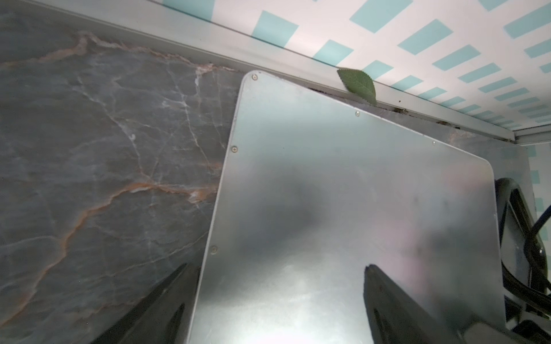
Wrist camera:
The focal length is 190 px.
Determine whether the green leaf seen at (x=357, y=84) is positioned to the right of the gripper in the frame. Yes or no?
yes
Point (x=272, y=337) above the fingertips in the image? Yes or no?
No.
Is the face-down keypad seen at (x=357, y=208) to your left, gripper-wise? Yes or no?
no
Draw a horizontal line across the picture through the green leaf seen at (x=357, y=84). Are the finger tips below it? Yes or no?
Yes.
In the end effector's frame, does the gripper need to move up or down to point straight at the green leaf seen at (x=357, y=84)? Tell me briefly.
Move up.
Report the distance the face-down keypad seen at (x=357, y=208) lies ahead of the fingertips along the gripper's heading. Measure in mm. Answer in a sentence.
Only counting the approach direction, the face-down keypad seen at (x=357, y=208) is forward of the fingertip plane by 61 mm.
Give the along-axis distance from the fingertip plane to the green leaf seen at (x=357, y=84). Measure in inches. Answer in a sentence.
The forward offset of the green leaf seen at (x=357, y=84) from the gripper's fingertips along the tool axis is 6.1 in.
